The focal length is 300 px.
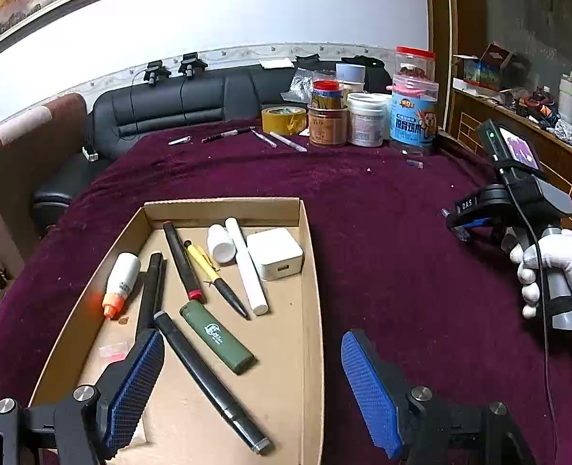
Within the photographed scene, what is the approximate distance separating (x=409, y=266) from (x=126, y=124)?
1.606 meters

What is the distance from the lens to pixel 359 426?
0.166 meters

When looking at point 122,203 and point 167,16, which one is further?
point 167,16

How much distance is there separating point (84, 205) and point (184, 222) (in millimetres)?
224

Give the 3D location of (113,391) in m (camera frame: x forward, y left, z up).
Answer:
(0.063, 0.048, -0.045)

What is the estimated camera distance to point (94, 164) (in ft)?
4.208

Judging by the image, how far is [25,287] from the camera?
0.256 meters

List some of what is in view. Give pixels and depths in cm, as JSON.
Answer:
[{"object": "cardboard tray", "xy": [313, 317], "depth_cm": 21.7}]

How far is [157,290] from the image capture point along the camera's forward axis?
25.8cm

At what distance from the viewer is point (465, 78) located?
43.29 inches

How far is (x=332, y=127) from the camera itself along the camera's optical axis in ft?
1.838

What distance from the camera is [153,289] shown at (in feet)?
0.830

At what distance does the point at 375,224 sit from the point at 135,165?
1.524ft

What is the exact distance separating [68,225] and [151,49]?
61.20 inches

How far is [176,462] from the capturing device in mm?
139

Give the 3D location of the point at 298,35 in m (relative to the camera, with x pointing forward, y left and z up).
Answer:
(1.472, -0.111, 1.181)

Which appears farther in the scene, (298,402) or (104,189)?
(104,189)

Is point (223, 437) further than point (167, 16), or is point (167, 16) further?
point (167, 16)
